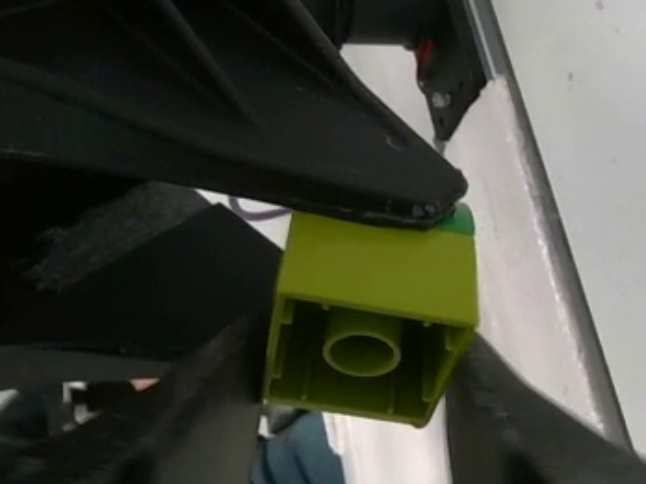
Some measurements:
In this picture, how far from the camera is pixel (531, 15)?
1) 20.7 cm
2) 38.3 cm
2) 38.3 cm

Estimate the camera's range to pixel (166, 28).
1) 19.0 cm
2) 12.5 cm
2) 12.5 cm

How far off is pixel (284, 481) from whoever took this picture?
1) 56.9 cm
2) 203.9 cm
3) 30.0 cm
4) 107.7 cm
4) 107.7 cm

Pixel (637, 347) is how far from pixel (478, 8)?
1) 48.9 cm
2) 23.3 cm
2) 23.3 cm

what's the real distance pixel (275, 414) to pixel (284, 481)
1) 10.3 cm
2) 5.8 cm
1) 10.3 cm

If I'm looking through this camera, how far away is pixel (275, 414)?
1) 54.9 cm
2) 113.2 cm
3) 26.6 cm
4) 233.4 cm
2) 113.2 cm

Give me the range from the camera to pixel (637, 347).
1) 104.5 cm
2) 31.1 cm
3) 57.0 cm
2) 31.1 cm

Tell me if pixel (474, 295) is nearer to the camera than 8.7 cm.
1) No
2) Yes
1) No

